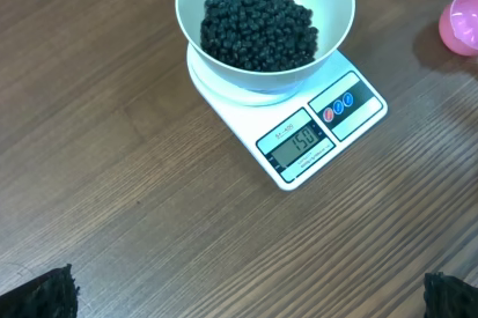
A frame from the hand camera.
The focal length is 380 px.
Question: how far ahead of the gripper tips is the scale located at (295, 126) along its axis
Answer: 29.8 centimetres

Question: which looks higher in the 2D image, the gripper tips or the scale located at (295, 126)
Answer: The scale located at (295, 126)

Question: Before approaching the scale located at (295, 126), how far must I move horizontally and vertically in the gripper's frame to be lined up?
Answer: Right: 3.8 centimetres, down: 7.1 centimetres

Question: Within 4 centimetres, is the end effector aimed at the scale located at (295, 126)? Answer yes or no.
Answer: No

